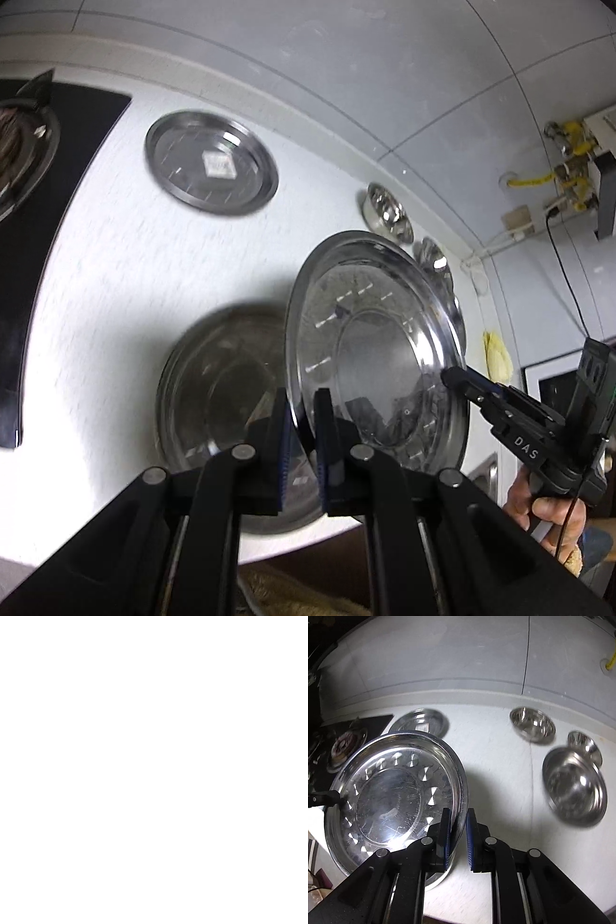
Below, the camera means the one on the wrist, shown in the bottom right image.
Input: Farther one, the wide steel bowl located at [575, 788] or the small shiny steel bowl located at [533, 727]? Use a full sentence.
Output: From the camera's viewpoint, the farther of the wide steel bowl located at [575, 788] and the small shiny steel bowl located at [533, 727] is the small shiny steel bowl.
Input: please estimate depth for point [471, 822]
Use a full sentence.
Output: The camera sees point [471, 822] at a depth of 3.7 inches.
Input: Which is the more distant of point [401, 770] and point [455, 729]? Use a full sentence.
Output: Of point [401, 770] and point [455, 729], the one farther from the camera is point [455, 729].
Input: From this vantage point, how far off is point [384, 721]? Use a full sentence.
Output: From the lens, point [384, 721] is about 17.2 inches away.
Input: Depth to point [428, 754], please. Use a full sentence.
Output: Point [428, 754] has a depth from the camera of 6.2 inches.
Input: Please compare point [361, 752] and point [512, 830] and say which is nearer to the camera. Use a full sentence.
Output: In the comparison between point [361, 752] and point [512, 830], the closer to the camera is point [361, 752].
